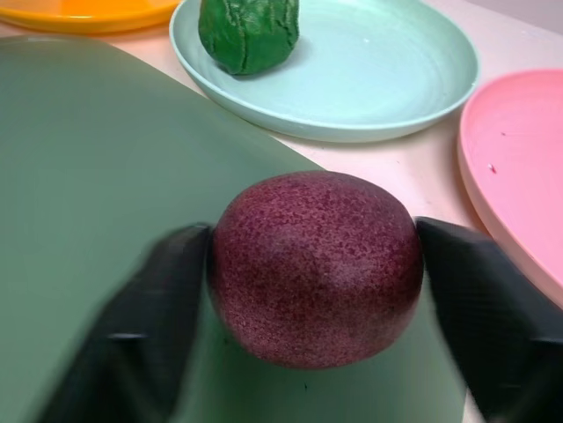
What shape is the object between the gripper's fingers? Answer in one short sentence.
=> It is roundish, like a slightly squashed ball.
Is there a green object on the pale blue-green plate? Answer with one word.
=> Yes
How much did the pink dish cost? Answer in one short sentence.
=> I can't tell the price of the pink dish from the photo.
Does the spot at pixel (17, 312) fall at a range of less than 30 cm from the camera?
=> yes
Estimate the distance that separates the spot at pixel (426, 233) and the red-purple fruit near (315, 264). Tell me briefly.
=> About 3.5 cm, straight-line.
